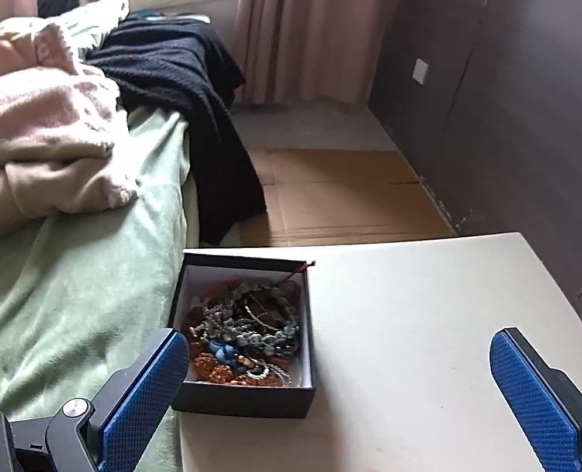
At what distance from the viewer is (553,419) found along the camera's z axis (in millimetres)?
61

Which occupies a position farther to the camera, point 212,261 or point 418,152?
point 418,152

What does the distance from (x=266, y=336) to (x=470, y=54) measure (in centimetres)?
110.7

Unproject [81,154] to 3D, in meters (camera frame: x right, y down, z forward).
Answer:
(-0.261, -0.097, 0.383)

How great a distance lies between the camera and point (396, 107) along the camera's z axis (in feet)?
4.810

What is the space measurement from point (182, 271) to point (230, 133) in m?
0.601

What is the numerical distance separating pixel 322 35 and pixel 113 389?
1629 mm

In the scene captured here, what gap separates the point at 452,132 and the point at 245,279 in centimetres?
104.4

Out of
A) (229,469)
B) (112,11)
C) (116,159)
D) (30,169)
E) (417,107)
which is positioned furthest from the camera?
(417,107)

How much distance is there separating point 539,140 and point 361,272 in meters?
0.702

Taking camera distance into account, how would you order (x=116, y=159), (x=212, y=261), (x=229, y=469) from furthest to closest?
(x=116, y=159) > (x=212, y=261) > (x=229, y=469)

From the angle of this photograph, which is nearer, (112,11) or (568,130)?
(568,130)

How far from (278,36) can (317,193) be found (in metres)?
0.748

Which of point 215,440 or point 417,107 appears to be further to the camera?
point 417,107

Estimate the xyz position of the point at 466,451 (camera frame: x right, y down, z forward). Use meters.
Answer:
(0.137, 0.180, 0.231)

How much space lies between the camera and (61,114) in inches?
15.33

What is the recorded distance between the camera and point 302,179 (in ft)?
4.100

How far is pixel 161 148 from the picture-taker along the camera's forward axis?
1.714ft

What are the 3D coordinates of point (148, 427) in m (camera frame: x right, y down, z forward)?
(-0.040, 0.051, 0.082)

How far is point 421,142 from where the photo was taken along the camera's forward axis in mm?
1298

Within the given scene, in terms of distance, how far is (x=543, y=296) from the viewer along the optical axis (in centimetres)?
35.3

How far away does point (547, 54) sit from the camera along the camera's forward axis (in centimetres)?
64.0

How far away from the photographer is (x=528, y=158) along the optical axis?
2.512ft
